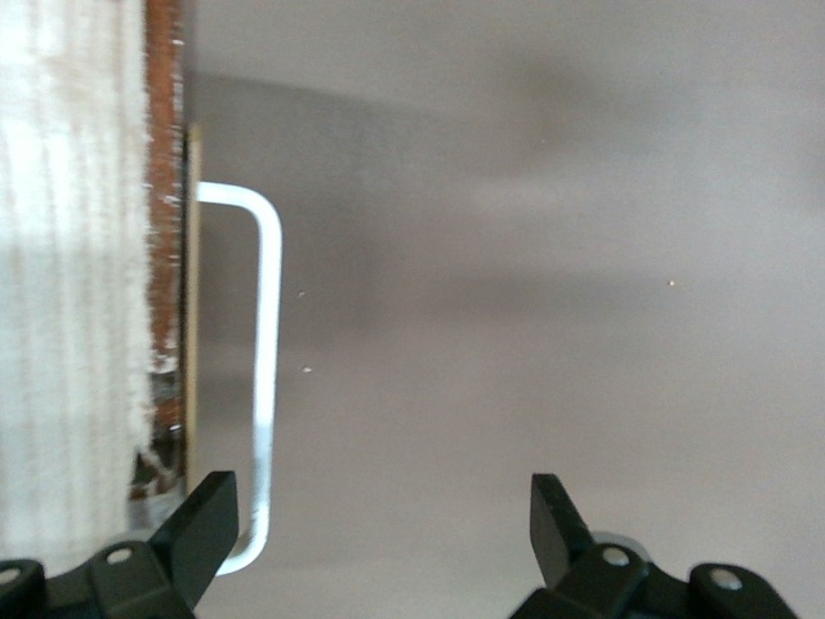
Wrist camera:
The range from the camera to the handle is 37.4 cm.
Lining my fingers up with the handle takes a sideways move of 11.5 cm to the left.
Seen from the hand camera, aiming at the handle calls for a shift down.
